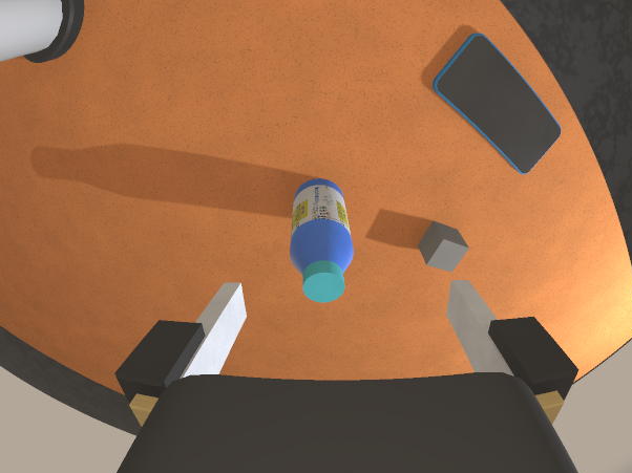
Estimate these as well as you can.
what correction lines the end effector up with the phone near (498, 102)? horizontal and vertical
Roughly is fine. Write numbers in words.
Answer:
Six inches to the right; five inches up.
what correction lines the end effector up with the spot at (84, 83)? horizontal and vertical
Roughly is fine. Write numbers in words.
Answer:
Ten inches to the left; six inches up.
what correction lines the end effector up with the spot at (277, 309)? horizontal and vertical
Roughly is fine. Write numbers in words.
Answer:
Four inches to the left; six inches down.
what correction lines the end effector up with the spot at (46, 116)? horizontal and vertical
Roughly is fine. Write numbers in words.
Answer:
Thirteen inches to the left; five inches up.
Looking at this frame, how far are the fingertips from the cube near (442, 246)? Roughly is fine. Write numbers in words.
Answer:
Eight inches.
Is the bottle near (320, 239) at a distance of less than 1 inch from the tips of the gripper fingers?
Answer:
No.
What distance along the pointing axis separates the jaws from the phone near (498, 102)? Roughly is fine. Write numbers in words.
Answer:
Seven inches.
